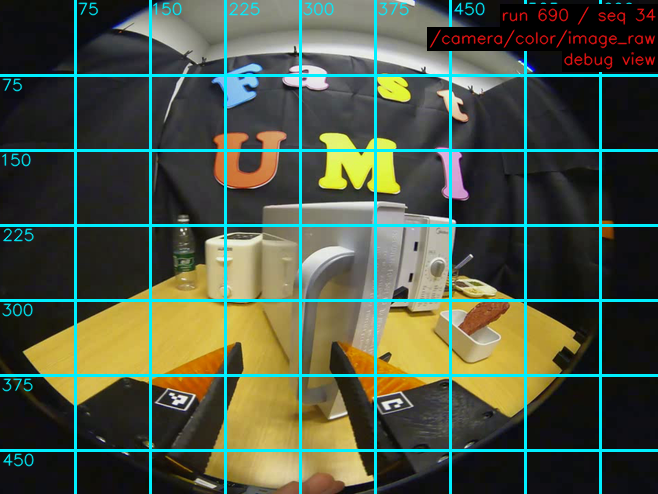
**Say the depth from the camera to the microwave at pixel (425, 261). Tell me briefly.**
The depth of the microwave at pixel (425, 261) is 0.418 metres.

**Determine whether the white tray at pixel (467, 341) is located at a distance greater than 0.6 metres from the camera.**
No.

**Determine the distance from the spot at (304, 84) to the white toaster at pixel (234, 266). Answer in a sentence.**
Taking depth into account, the spot at (304, 84) and the white toaster at pixel (234, 266) are 0.978 metres apart.

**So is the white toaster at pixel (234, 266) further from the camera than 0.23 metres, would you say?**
Yes.

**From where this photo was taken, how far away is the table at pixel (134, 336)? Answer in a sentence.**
The table at pixel (134, 336) has a depth from the camera of 0.219 metres.

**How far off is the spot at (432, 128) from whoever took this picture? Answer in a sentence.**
From the look of it, the spot at (432, 128) is 0.830 metres from the camera.

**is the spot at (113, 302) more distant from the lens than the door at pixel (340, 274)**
Yes.

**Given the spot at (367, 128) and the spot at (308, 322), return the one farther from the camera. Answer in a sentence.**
Between the spot at (367, 128) and the spot at (308, 322), the one lying at greater depth is the spot at (367, 128).

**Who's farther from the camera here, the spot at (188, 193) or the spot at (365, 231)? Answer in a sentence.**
Looking at the spot at (188, 193) and the spot at (365, 231), the one further back is the spot at (188, 193).

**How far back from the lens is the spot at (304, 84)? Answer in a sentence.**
Seen from the camera, the spot at (304, 84) lies at a depth of 0.751 metres.

